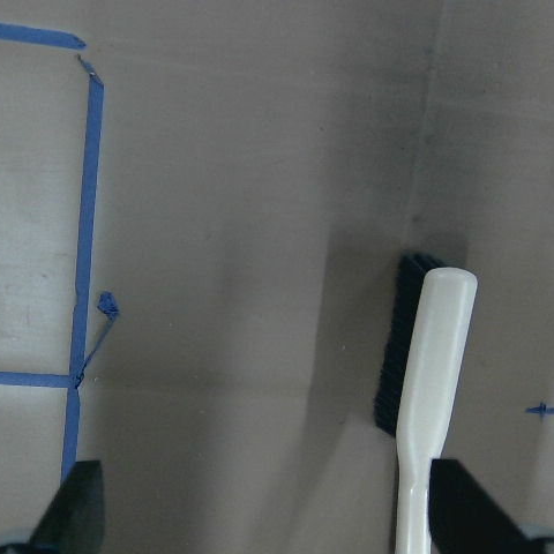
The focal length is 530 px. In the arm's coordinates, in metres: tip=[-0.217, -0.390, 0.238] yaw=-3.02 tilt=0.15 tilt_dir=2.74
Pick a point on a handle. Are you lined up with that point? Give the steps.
Handle: pixel (449, 287)
Where the gripper would land: (201, 298)
Gap right in the image ≈ 0.165 m
Gap up in the image ≈ 0.013 m
Image right, in the arm's axes = (cos(yaw), sin(yaw)) = (cos(-3.02), sin(-3.02)) = (-0.993, -0.121)
Image up, in the arm's axes = (-sin(yaw), cos(yaw)) = (0.121, -0.993)
Move = gap right × image right + gap up × image up = 0.165 × (-0.993, -0.121) + 0.013 × (0.121, -0.993) = (-0.162, -0.033) m
New position = tip + move = (-0.217, -0.390) + (-0.162, -0.033) = (-0.379, -0.423) m
Length of the move = √((-0.162)² + (-0.033)²) = 0.165 m
Lined up (within 0.02 m)? 0.165 ≥ 0.02, so no
